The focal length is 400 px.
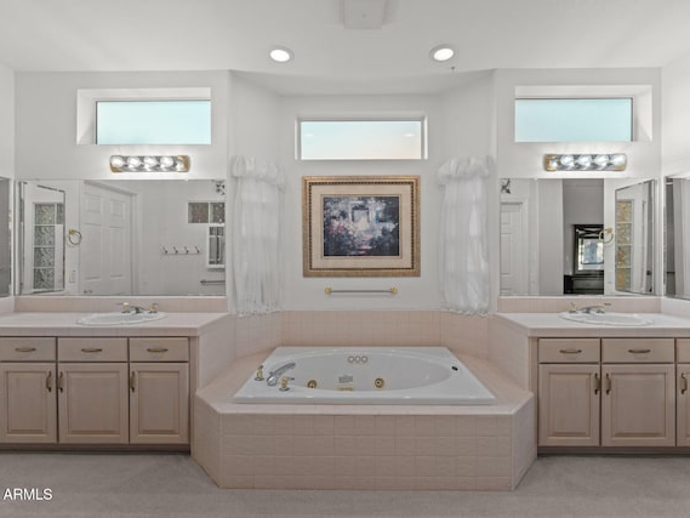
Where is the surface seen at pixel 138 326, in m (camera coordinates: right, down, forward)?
(-1.30, 0.43, 2.58)

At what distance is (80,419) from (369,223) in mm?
2482

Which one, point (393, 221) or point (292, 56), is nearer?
point (292, 56)

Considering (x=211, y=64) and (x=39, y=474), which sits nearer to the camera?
(x=39, y=474)

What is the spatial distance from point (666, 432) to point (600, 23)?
262cm

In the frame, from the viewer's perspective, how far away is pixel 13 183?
3235mm

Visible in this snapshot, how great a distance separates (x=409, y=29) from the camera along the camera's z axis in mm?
2689

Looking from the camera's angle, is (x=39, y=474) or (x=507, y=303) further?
(x=507, y=303)

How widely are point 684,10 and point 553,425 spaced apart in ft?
8.77

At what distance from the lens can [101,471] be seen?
2436mm

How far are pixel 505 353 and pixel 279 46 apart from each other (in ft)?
8.91

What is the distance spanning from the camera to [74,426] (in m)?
2.57

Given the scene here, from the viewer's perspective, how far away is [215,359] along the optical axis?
2831mm

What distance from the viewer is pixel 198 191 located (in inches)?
126

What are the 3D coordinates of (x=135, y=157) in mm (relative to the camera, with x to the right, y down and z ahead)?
(-1646, -801, 3202)

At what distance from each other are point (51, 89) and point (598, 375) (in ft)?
14.7

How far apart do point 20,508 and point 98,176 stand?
2.26 metres

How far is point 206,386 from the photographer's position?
2.62 m

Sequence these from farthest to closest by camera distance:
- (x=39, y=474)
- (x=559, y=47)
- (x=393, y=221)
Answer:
1. (x=393, y=221)
2. (x=559, y=47)
3. (x=39, y=474)

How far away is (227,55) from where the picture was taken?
2961 millimetres

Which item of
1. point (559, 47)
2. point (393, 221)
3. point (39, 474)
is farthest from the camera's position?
point (393, 221)

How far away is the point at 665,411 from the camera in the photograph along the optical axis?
245cm

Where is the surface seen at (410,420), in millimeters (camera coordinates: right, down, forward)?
(352, 863, 2152)
